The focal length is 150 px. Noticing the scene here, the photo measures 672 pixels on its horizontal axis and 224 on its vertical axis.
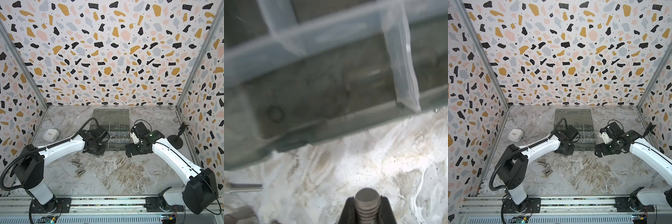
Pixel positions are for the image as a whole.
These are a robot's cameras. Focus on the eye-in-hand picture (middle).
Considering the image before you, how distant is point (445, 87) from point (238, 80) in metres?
0.199

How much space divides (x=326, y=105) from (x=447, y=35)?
0.135 m

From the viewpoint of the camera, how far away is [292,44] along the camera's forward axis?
109mm

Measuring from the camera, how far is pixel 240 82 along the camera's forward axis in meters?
0.167

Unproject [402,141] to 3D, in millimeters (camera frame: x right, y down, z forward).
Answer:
(72, 30, 150)

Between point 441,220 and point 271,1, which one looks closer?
point 271,1

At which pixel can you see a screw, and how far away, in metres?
(368, 214), 0.075 metres

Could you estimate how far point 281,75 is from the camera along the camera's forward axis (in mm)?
161

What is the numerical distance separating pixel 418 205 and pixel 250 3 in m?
0.255

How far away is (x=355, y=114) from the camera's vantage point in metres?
0.154

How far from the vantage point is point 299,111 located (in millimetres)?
163

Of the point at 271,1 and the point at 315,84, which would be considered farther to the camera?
the point at 315,84

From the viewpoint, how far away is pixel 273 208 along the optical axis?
186mm

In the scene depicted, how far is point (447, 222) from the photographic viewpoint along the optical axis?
154mm

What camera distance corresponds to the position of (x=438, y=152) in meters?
0.145

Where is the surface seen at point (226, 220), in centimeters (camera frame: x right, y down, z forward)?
(-12.3, 11.6, 19.7)

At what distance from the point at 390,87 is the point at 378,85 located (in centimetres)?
1.2
